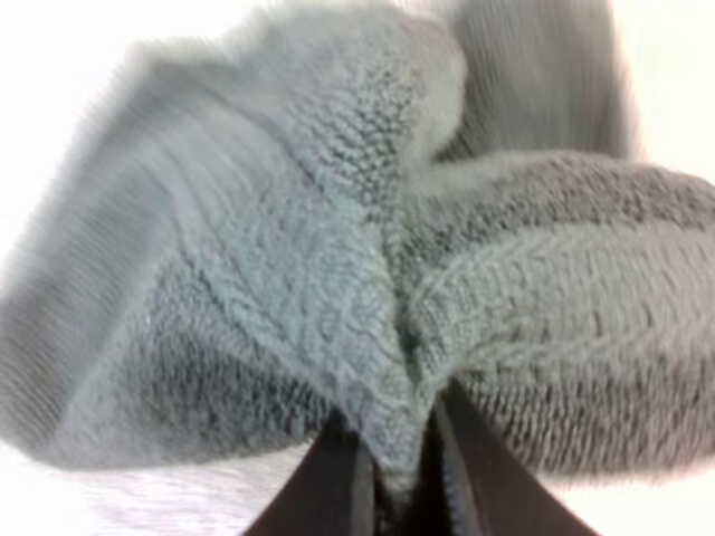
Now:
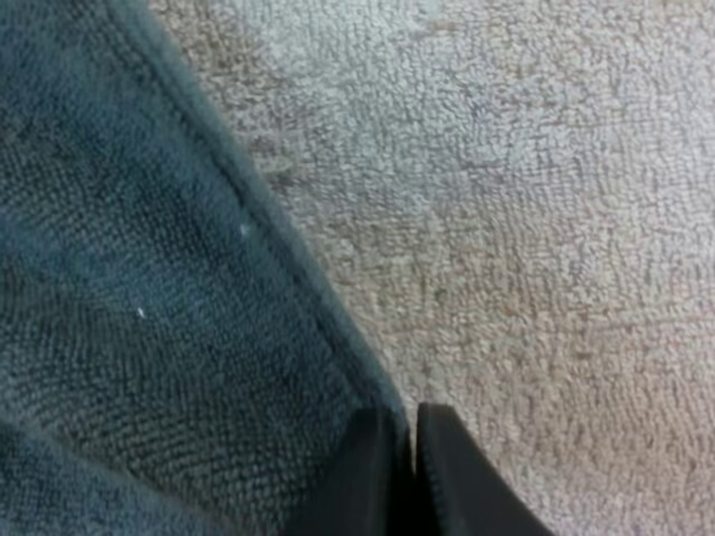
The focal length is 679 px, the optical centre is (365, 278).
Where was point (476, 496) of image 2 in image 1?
on the gripper
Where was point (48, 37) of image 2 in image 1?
out of view
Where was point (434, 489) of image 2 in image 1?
on the gripper
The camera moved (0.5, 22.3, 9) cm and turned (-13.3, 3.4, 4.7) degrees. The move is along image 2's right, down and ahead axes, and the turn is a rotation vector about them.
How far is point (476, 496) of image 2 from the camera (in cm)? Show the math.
Match in image 1: it moves with the camera, so can't triangulate
Depth by eye ≈ 7.0 cm
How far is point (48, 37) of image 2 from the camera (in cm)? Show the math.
Match in image 1: out of view, so can't triangulate
Depth by eye ≈ 14.1 cm
